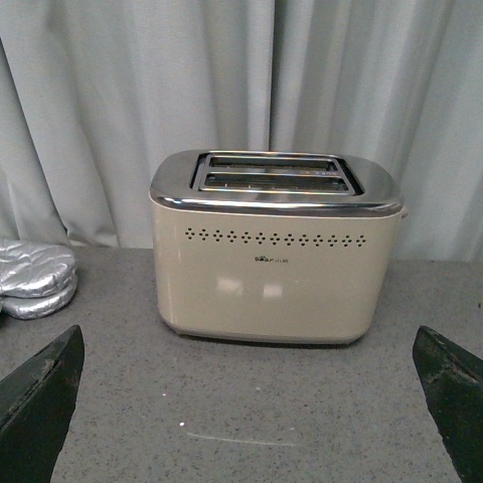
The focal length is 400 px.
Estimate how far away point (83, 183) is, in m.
0.593
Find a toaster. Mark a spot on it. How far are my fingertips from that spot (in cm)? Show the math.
Where the fingertips would meet: pixel (239, 336), depth ≈ 10.0 cm
Toaster: pixel (277, 253), depth ≈ 38.7 cm
Forward = object depth − fingertip depth = 38.7 − 10.0 = 28.7 cm
Right of the fingertips ≈ 5.9 cm
Down from the fingertips ≈ -1.6 cm
Straight-line distance = √(forward² + right² + down²) = √(28.7² + 5.9² + (-1.6)²) = 29.3 cm
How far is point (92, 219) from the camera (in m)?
0.627
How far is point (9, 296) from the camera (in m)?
0.499
